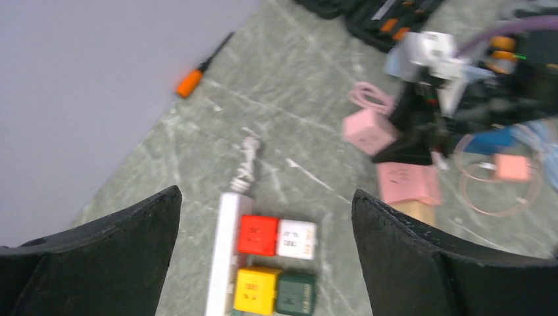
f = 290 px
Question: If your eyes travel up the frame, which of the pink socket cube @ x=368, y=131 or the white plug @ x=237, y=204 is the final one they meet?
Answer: The pink socket cube.

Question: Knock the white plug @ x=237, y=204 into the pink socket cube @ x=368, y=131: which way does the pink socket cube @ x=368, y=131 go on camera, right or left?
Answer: Right.

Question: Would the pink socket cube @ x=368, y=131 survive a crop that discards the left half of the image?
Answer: Yes.

